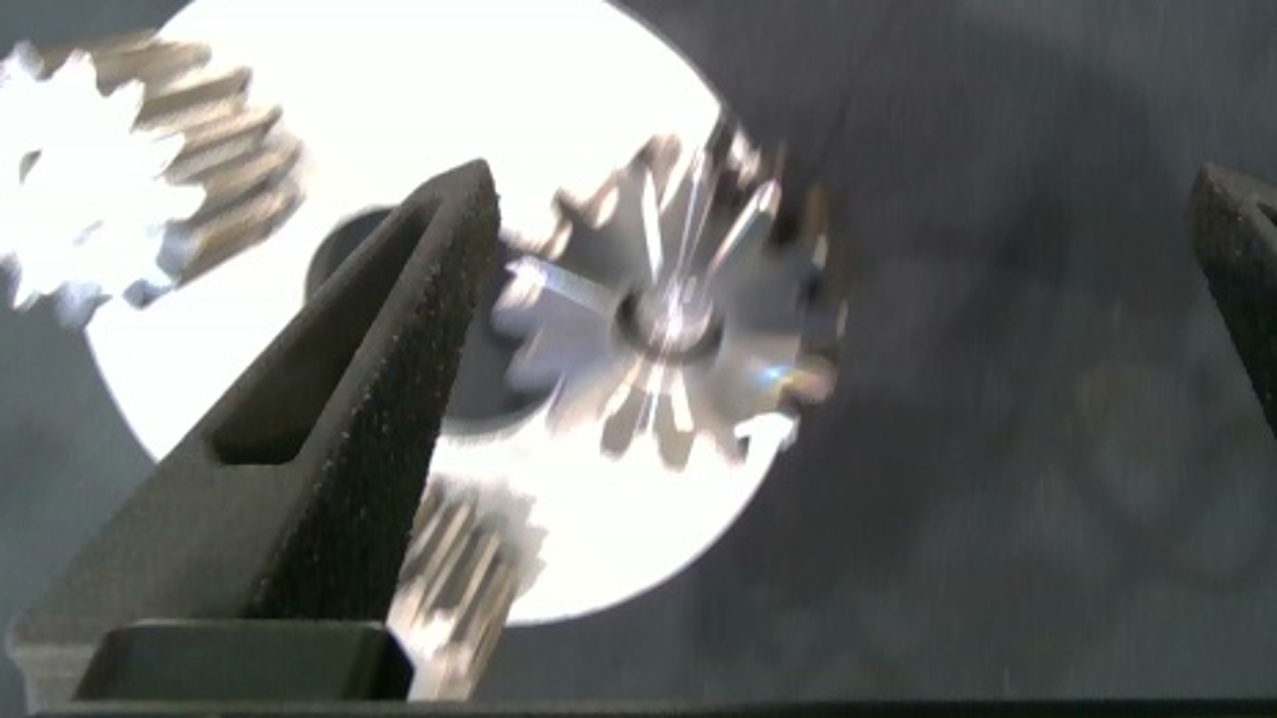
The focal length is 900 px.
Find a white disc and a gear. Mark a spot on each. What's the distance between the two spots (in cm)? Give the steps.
White disc: at (438, 59), depth ~ 14.6 cm
Gear: at (672, 312), depth ~ 12.4 cm
Offset across the image ~ 5.7 cm
Depth offset = 14.6 - 12.4 = 2.2 cm
Distance = sqrt(offset across the image**2 + depth offset**2) = sqrt(5.7**2 + 2.2**2) = 6.1 cm
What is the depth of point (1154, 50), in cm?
14.5
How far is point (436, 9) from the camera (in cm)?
14.3
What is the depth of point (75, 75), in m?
0.119
